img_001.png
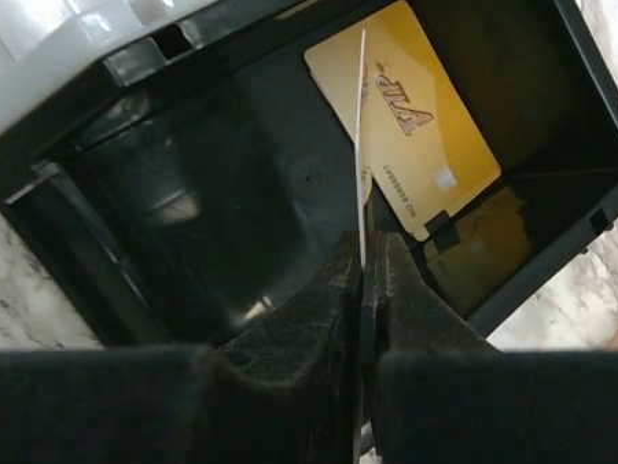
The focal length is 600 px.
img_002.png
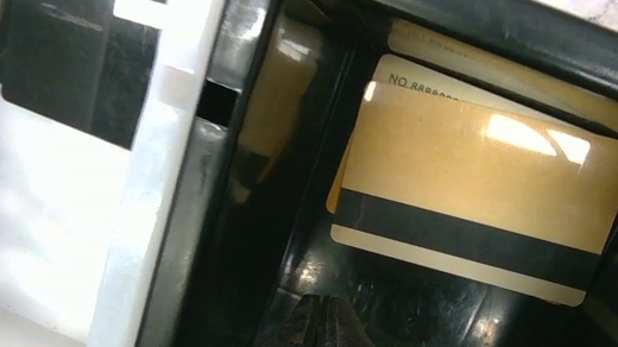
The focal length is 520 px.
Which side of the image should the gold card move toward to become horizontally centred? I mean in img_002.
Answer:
left
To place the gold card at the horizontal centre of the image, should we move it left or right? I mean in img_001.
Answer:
left
